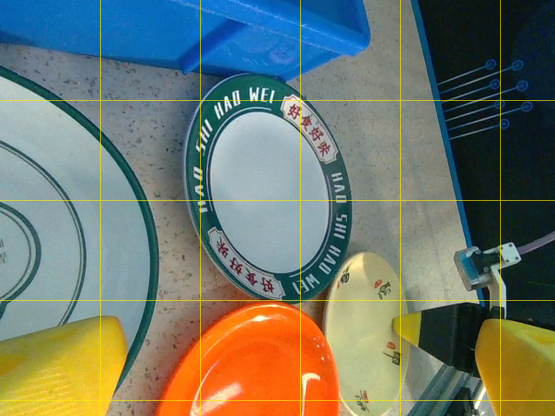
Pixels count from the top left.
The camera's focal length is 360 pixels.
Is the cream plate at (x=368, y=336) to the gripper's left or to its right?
Right.
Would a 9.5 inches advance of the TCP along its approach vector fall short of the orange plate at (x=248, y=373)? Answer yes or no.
No.
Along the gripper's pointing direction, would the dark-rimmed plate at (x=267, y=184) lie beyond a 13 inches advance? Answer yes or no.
No.
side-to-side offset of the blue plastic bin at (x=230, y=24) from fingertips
1.5 inches to the left.
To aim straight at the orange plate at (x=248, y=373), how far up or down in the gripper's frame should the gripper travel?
5.5 inches down.
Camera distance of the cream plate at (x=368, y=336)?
Around 14.4 inches.
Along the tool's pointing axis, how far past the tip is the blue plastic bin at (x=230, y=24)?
Around 5.6 inches.
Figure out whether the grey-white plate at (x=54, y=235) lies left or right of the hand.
Left.
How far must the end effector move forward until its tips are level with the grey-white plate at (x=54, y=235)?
Around 3.0 inches.
